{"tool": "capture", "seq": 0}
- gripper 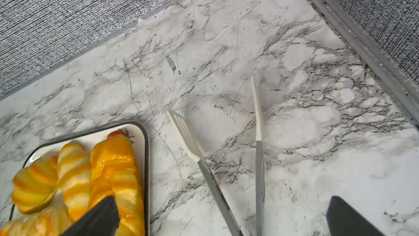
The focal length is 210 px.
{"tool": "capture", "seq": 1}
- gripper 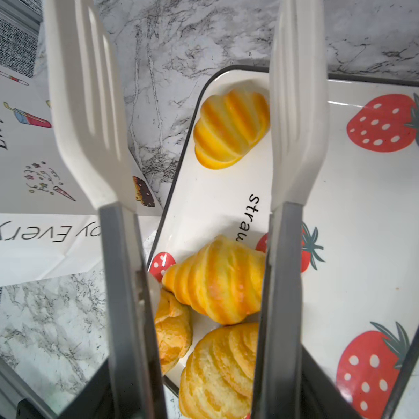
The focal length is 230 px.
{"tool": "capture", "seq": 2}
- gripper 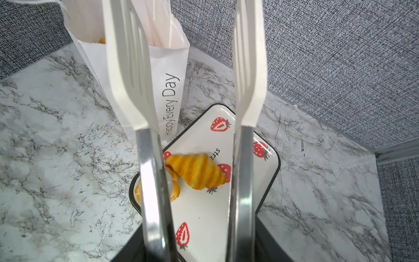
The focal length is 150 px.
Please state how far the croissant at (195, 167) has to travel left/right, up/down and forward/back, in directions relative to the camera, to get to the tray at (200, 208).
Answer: 1.0 centimeters to the right / 9.1 centimeters down / 0.8 centimeters forward
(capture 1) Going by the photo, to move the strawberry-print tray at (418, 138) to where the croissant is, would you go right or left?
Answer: Left
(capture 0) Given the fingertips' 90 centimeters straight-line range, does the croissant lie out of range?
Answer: No
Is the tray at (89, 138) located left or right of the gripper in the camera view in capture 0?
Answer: Left
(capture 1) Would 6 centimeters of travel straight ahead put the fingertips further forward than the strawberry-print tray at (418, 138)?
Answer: No
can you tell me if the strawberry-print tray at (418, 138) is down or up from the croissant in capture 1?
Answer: Up
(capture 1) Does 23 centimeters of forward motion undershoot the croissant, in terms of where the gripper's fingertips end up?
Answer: No
